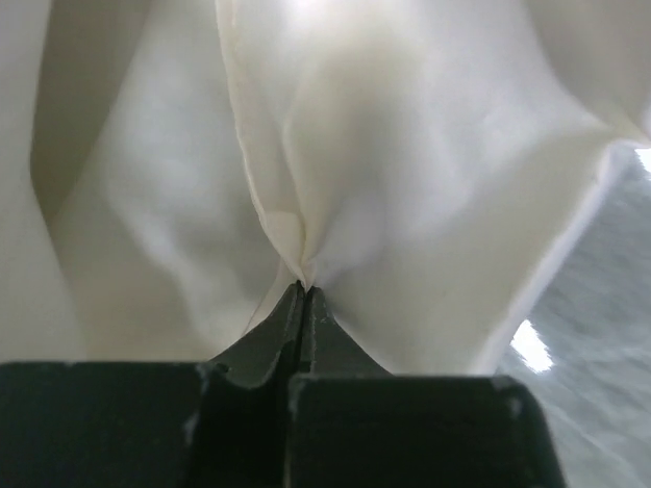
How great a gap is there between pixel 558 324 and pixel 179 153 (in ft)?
0.471

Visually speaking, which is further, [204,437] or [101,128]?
[101,128]

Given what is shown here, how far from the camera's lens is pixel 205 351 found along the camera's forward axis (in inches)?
6.42

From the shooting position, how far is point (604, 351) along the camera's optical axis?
0.424 ft

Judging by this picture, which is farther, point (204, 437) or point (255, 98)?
point (255, 98)

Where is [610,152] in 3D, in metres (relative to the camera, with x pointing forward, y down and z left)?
(0.113, -0.026, -0.080)

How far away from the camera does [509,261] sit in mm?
129

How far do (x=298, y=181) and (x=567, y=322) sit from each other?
0.100m

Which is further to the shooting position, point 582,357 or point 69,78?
point 69,78

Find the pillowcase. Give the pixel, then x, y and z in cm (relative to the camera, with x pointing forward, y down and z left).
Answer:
(409, 153), at (13.1, -2.9, -2.7)

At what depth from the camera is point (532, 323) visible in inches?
5.27

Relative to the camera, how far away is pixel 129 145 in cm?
15.0

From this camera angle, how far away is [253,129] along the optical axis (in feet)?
0.467

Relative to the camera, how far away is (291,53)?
13.3 centimetres

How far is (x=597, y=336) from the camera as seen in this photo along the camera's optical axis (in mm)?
129

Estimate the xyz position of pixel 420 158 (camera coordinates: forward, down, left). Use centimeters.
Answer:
(13.0, -2.7, -3.0)

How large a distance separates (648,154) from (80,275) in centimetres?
20.4
